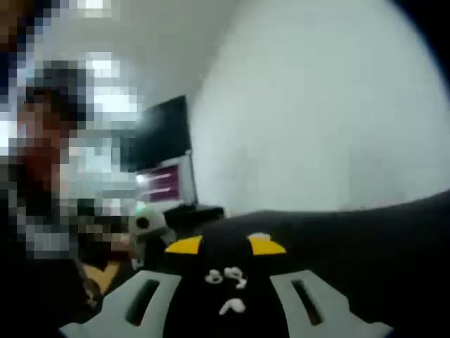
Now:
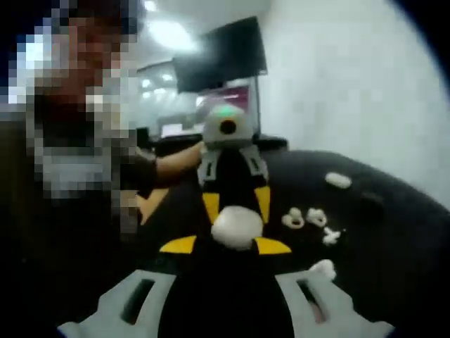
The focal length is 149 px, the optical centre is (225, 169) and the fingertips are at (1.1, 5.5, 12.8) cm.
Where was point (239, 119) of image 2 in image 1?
[152, 215]
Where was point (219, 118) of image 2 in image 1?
[136, 214]
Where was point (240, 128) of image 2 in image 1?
[153, 223]
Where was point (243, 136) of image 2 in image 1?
[157, 228]
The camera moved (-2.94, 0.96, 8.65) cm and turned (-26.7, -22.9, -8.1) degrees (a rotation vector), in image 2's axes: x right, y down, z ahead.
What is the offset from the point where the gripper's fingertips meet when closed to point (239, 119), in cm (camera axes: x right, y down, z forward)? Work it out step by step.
Same point in image 1: (152, 215)
Lens distortion: too large to triangulate
Depth by eye ≈ 20.3 cm
Right of the camera ≈ 2.0 cm
Down from the camera ≈ -7.2 cm
Offset = (right, down, depth) − fingertips = (2.0, -7.2, 20.3) − (1.1, 5.5, 12.8) = (0.9, -12.7, 7.5) cm
Would the fingertips close on that exact spot? no
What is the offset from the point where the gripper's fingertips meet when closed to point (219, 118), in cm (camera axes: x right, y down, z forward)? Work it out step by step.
Same point in image 1: (136, 214)
Lens distortion: too large to triangulate
Depth by eye ≈ 20.2 cm
Right of the camera ≈ -0.9 cm
Down from the camera ≈ -7.2 cm
Offset = (right, down, depth) − fingertips = (-0.9, -7.2, 20.2) − (1.1, 5.5, 12.8) = (-2.0, -12.7, 7.4) cm
Would the fingertips close on that exact spot? no
